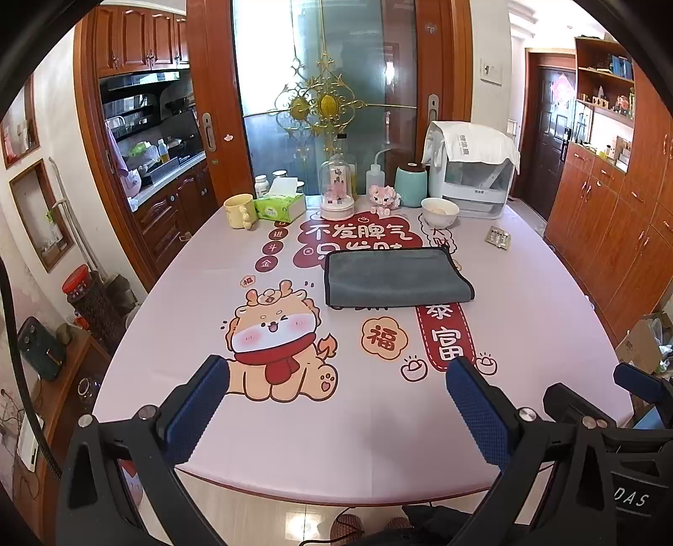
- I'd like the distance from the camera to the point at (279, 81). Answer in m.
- 0.661 metres or so.
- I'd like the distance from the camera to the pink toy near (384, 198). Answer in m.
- 0.741 metres or so.
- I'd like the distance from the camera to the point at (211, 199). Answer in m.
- 1.995 metres or so.
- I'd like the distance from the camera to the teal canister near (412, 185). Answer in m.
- 0.751 metres or so.
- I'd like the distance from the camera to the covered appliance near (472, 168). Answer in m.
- 0.638 metres or so.
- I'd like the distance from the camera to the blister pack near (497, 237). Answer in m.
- 0.652 metres or so.
